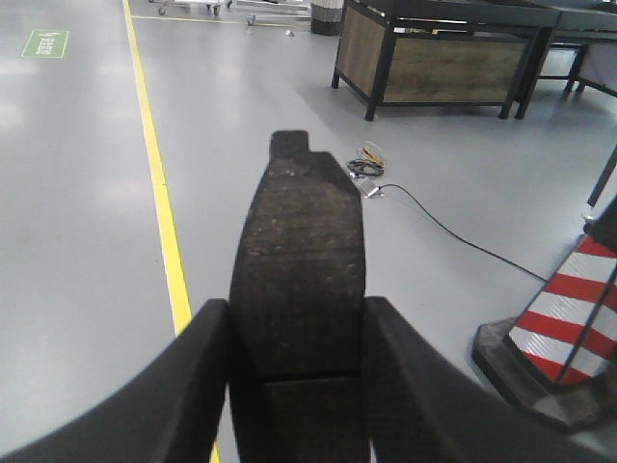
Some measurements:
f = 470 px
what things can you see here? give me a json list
["gripper", "floor", "line on the floor", "table", "cable", "striped object", "sign on the floor"]

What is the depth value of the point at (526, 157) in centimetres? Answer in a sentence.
The camera sees the point at (526, 157) at a depth of 287 cm.

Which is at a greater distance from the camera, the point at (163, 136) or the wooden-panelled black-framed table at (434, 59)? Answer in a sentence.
As for the point at (163, 136) and the wooden-panelled black-framed table at (434, 59), the farther away is the wooden-panelled black-framed table at (434, 59).

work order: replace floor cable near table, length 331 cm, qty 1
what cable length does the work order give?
the work order says the cable is 331 cm long.

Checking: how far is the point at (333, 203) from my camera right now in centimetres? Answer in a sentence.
The camera sees the point at (333, 203) at a depth of 12 cm.

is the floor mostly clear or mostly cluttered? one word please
clear

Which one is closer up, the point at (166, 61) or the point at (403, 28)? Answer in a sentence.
Comparing the point at (166, 61) and the point at (403, 28), the smaller distance from the camera belongs to the point at (403, 28).

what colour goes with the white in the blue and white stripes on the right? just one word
red

